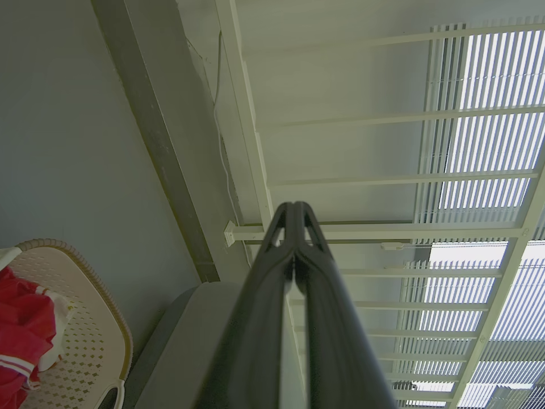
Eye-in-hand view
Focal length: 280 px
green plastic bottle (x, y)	green plastic bottle not visible
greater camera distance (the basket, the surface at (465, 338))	the surface at (465, 338)
